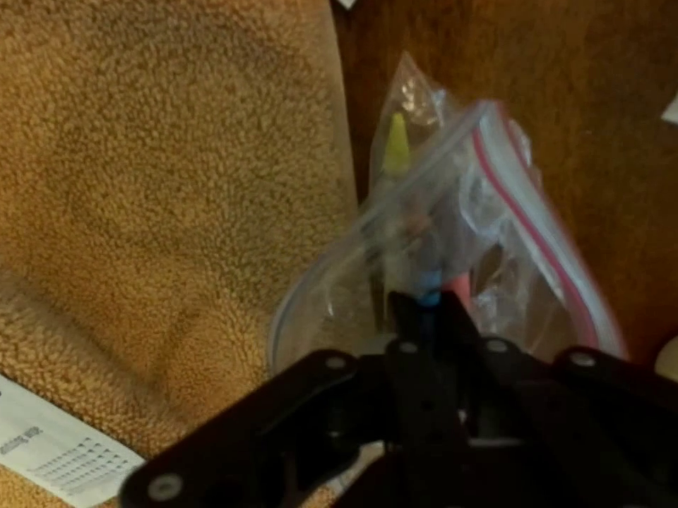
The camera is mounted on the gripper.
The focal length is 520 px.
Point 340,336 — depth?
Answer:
About 7.1 inches
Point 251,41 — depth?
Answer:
About 5.9 inches
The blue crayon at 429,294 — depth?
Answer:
About 6.4 inches
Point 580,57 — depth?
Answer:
About 6.4 inches
